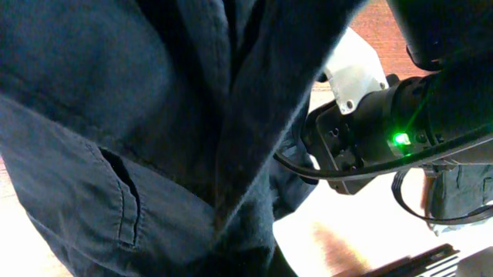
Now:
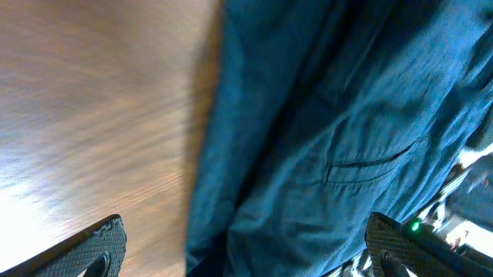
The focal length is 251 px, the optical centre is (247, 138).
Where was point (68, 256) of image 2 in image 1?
on the gripper
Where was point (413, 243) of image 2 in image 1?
on the gripper
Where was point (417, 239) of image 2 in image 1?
on the gripper
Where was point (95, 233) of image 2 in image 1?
on the gripper
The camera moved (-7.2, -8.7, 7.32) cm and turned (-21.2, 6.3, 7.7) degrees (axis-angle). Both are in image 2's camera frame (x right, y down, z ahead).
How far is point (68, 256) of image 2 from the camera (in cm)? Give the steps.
In image 1: it moves with the camera, so can't triangulate
Depth ≈ 6.7 cm
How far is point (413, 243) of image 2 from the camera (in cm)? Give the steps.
In image 1: it moves with the camera, so can't triangulate
Depth ≈ 6.9 cm
